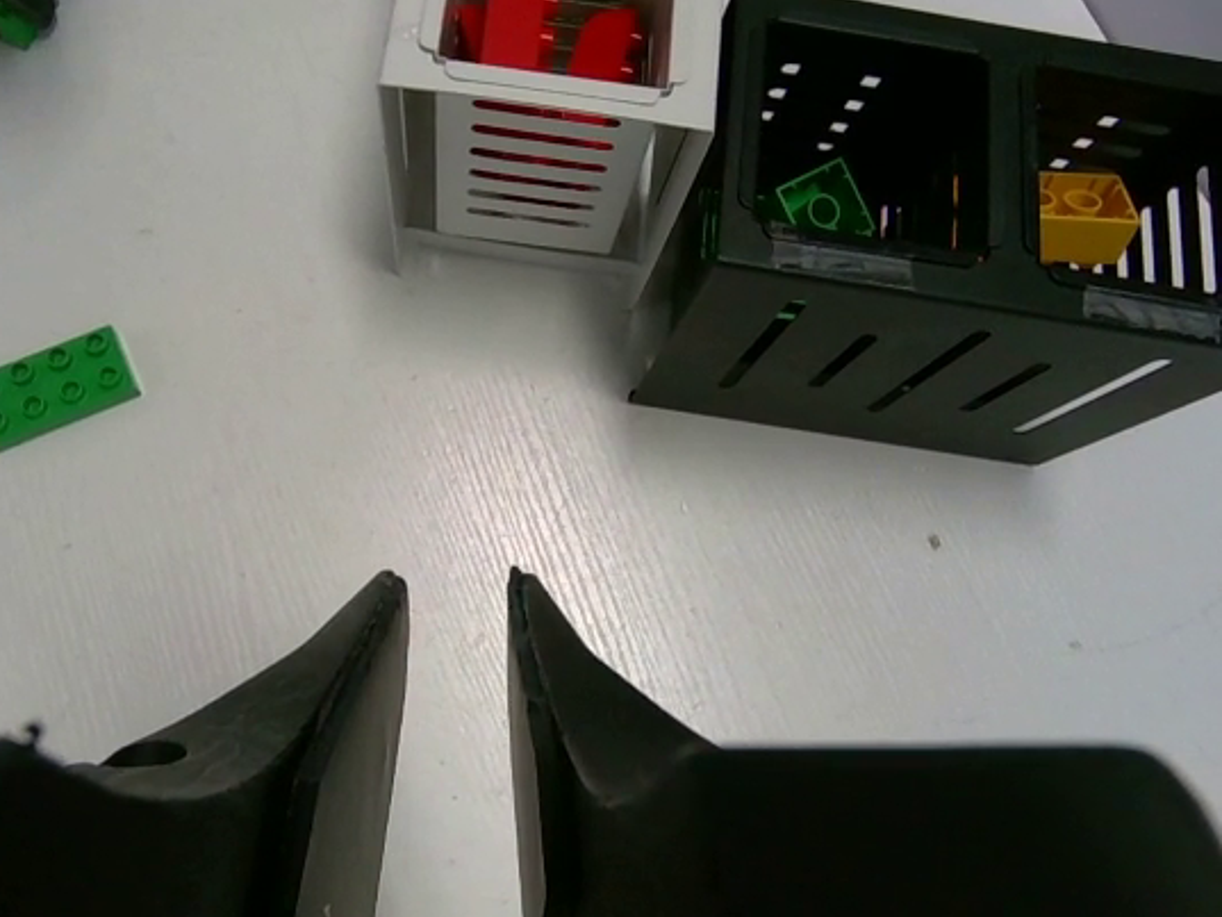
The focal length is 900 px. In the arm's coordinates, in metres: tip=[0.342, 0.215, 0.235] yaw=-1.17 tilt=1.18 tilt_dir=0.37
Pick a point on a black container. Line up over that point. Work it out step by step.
Black container: at (900, 317)
Where the gripper would land: (428, 691)
Gap right in the picture ≈ 0.145 m
Gap up in the picture ≈ 0.112 m
Picture right, in the arm's axes = (cos(yaw), sin(yaw)) = (cos(-1.17), sin(-1.17)) = (0.390, -0.921)
Picture up, in the arm's axes = (-sin(yaw), cos(yaw)) = (0.921, 0.390)
Move = gap right × picture right + gap up × picture up = 0.145 × (0.390, -0.921) + 0.112 × (0.921, 0.390) = (0.160, -0.090) m
Goal = tip + move = (0.342, 0.215) + (0.160, -0.090) = (0.502, 0.125) m
Distance to move = √(0.160² + (-0.090)²) = 0.184 m
Lined up before moving (within 0.02 m)? 0.184 ≥ 0.02, so no
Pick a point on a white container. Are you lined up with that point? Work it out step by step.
White container: at (510, 162)
Where the gripper would land: (428, 691)
Gap right in the picture ≈ 0.022 m
Gap up in the picture ≈ 0.184 m
Picture right, in the arm's axes = (cos(yaw), sin(yaw)) = (cos(-1.17), sin(-1.17)) = (0.390, -0.921)
Picture up, in the arm's axes = (-sin(yaw), cos(yaw)) = (0.921, 0.390)
Move = gap right × picture right + gap up × picture up = 0.022 × (0.390, -0.921) + 0.184 × (0.921, 0.390) = (0.178, 0.051) m
Goal = tip + move = (0.342, 0.215) + (0.178, 0.051) = (0.520, 0.266) m
Distance to move = √(0.178² + 0.051²) = 0.185 m
Lined up (within 0.02 m)? 0.185 ≥ 0.02, so no
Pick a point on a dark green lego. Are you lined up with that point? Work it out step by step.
Dark green lego: at (80, 378)
Where the gripper would land: (428, 691)
Gap right in the picture ≈ -0.149 m
Gap up in the picture ≈ 0.124 m
Picture right, in the arm's axes = (cos(yaw), sin(yaw)) = (cos(-1.17), sin(-1.17)) = (0.390, -0.921)
Picture up, in the arm's axes = (-sin(yaw), cos(yaw)) = (0.921, 0.390)
Move = gap right × picture right + gap up × picture up = -0.149 × (0.390, -0.921) + 0.124 × (0.921, 0.390) = (0.056, 0.186) m
Goal = tip + move = (0.342, 0.215) + (0.056, 0.186) = (0.398, 0.401) m
Distance to move = √(0.056² + 0.186²) = 0.194 m
Lined up (within 0.02 m)? 0.194 ≥ 0.02, so no
